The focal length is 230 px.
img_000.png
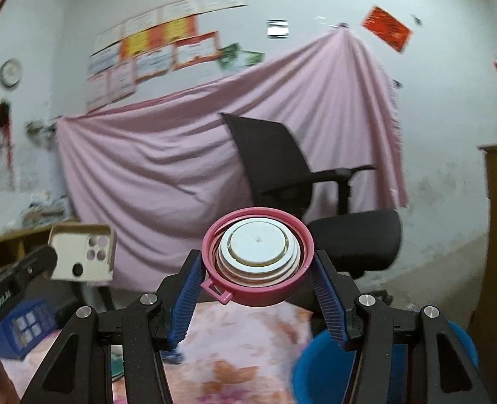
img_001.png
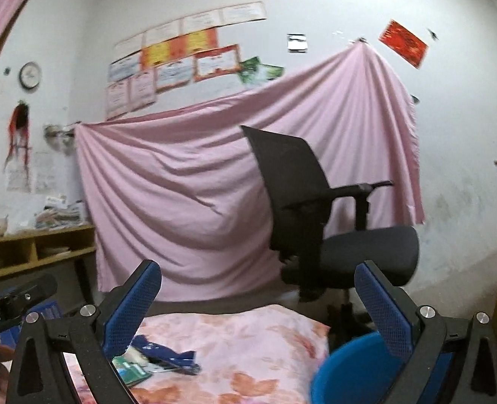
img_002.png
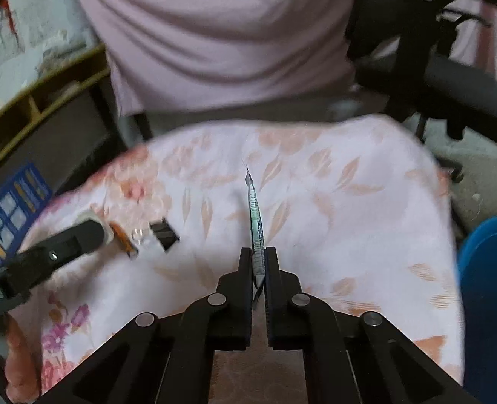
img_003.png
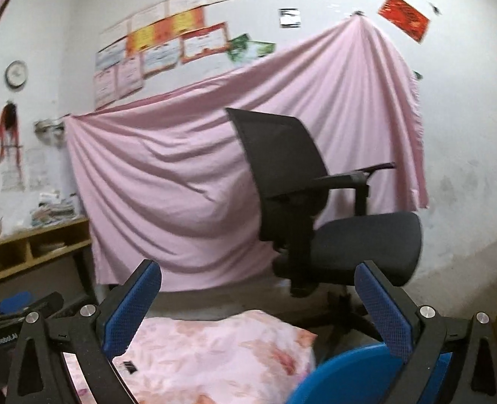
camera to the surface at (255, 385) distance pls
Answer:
21.1 centimetres
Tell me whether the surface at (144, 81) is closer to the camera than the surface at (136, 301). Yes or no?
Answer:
no
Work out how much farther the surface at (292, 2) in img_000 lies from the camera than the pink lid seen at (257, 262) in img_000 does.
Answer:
94.4 centimetres
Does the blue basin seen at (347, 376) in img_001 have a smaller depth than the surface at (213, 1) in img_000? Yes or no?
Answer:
yes
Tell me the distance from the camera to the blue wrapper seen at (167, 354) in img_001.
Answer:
26.3 centimetres
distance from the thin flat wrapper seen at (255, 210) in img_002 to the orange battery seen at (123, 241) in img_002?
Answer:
11.5 centimetres
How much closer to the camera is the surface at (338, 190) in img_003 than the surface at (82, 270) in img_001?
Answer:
24.8 centimetres
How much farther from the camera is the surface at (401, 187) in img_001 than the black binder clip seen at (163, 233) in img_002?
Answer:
80.6 centimetres
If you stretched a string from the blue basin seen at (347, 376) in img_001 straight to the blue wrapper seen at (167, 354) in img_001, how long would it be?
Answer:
28.8 centimetres
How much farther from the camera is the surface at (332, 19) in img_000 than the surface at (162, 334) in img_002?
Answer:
98.2 centimetres
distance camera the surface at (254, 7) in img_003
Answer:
97.8 centimetres
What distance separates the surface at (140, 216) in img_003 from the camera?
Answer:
110.2 centimetres
